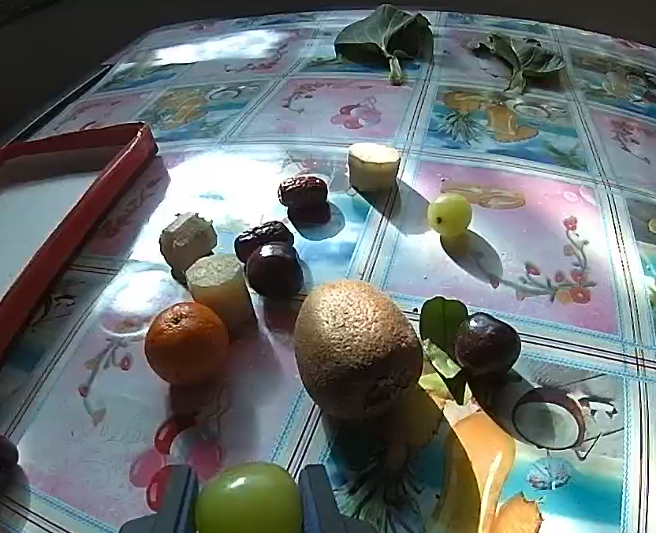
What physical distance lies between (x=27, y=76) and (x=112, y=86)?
1425 mm

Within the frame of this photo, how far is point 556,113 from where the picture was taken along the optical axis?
38.0 cm

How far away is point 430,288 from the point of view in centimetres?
23.9

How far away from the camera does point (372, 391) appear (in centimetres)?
16.5

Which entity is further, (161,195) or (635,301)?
(161,195)

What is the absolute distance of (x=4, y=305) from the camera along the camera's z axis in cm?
22.2

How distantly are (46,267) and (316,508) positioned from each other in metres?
0.243

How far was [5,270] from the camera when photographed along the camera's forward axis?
29.3 cm

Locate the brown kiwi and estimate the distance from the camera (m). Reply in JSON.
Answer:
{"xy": [359, 349], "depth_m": 0.166}

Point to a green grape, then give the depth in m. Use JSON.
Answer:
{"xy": [248, 515], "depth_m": 0.095}

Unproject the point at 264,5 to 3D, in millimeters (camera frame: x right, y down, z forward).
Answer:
(-153, -792, 1302)

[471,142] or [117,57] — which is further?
[117,57]

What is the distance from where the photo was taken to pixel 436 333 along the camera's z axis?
0.213 meters

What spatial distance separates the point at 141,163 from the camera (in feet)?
1.198

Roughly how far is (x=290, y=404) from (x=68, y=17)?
1.797 meters

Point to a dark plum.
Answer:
[4, 452]

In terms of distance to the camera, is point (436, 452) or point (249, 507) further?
point (436, 452)

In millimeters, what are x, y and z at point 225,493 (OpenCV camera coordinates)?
(-22, 51, 100)

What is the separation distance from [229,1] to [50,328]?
4.497 feet

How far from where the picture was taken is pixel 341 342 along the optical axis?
170 millimetres
